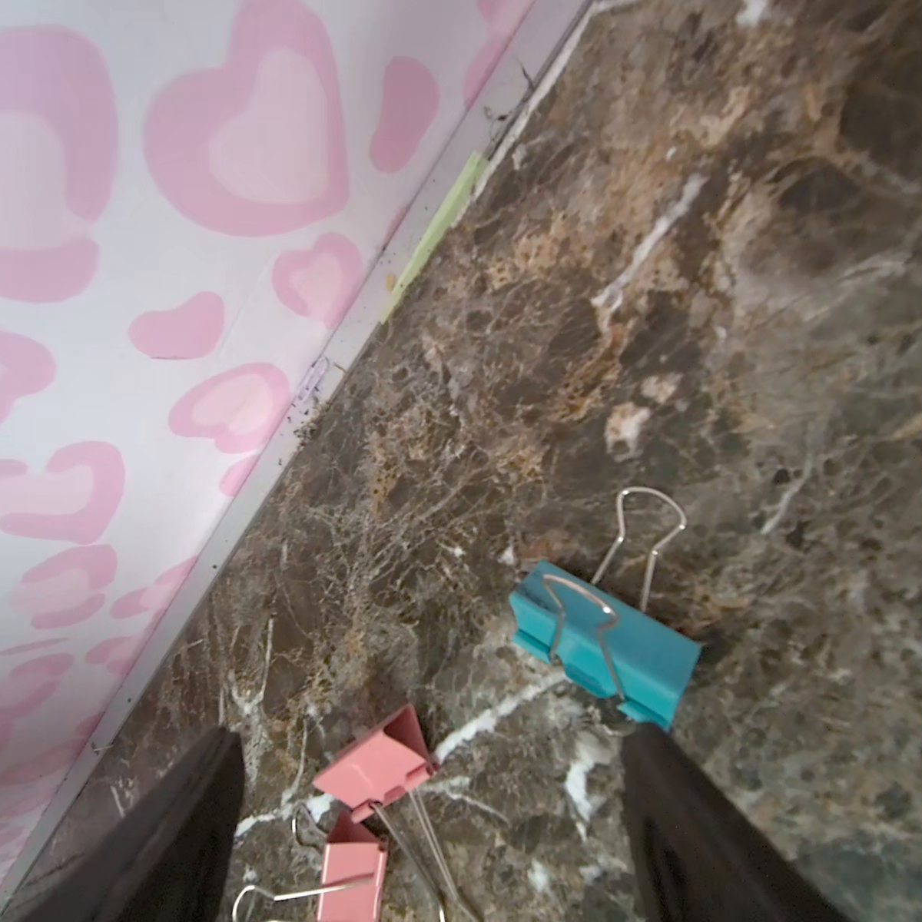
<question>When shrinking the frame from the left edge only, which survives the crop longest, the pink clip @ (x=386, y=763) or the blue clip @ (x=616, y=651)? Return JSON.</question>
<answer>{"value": "the blue clip"}</answer>
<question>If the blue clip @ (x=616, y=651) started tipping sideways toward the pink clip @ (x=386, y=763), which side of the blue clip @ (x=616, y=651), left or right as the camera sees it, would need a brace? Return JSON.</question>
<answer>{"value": "left"}</answer>
